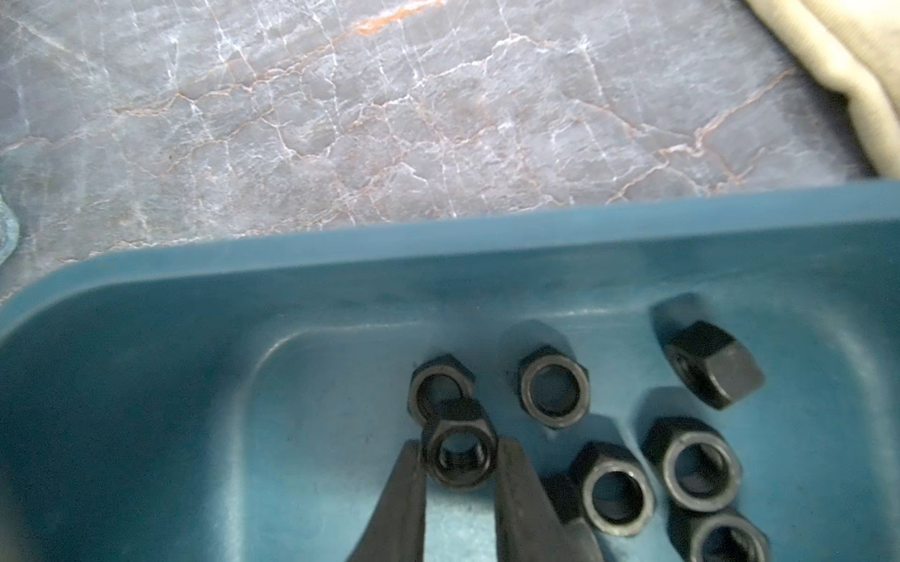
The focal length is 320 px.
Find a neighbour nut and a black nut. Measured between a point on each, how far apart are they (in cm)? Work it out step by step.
Neighbour nut: at (695, 461), depth ≈ 10.0 cm
Black nut: at (545, 361), depth ≈ 9.7 cm
Gap across the image ≈ 5.7 cm
Depth gap = 10.0 - 9.7 = 0.3 cm
Total distance = √(gap across the image² + depth gap²) = √(5.7² + 0.3²) = 5.7 cm
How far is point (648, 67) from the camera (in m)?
0.114
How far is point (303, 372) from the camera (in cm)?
11.6
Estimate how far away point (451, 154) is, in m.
0.120
